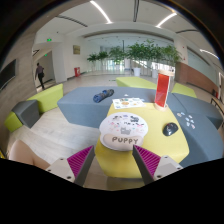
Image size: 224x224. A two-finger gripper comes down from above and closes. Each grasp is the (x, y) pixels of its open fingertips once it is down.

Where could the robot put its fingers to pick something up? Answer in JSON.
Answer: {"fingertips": [[164, 125], [175, 135]]}

